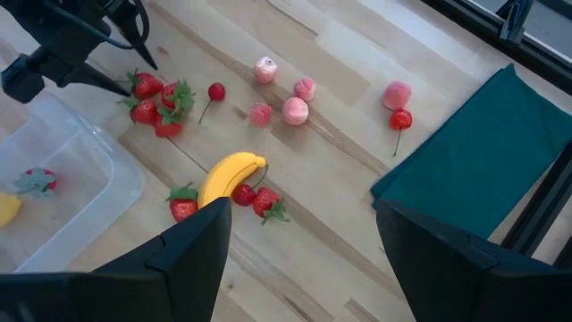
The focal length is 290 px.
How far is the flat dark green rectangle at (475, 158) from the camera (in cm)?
32.3
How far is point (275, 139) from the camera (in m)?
0.361
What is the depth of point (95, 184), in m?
0.359
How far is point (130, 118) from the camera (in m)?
0.375
